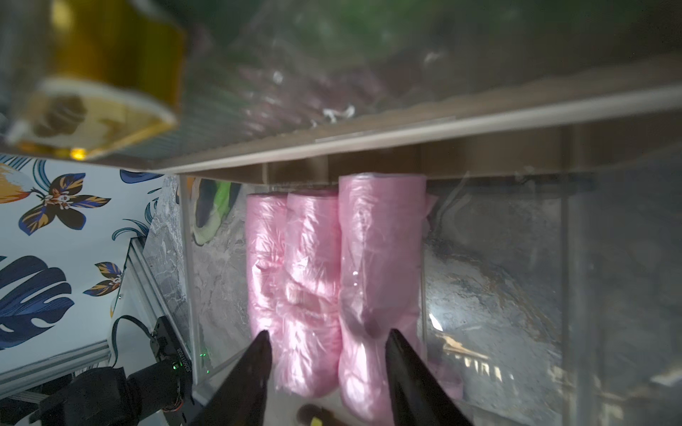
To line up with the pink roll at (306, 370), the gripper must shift left.
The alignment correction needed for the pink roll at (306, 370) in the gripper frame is 0.5 in left and 1.0 in down.
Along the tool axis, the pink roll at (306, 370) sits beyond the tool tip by 0.2 in.
